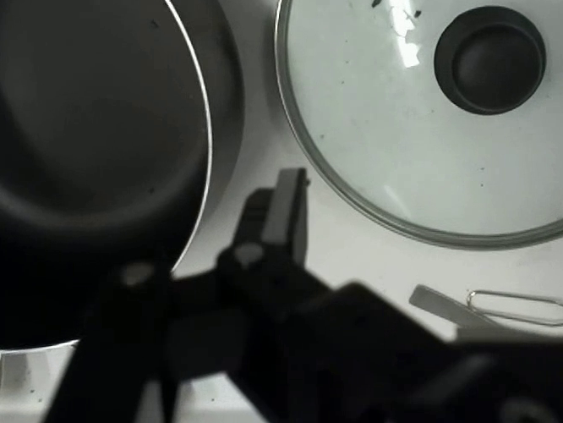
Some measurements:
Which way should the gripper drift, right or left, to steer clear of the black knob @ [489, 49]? left
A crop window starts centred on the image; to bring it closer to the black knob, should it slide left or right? right
